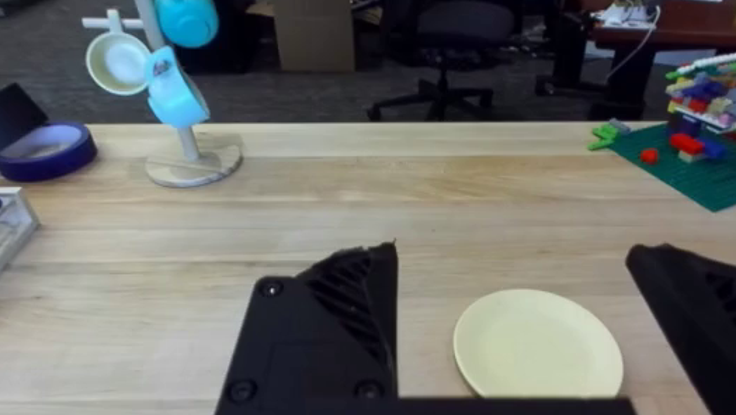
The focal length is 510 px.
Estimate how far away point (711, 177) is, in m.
0.55
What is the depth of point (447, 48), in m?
2.16
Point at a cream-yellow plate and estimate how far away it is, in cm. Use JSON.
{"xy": [537, 350], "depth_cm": 36.2}
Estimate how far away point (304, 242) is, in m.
0.47
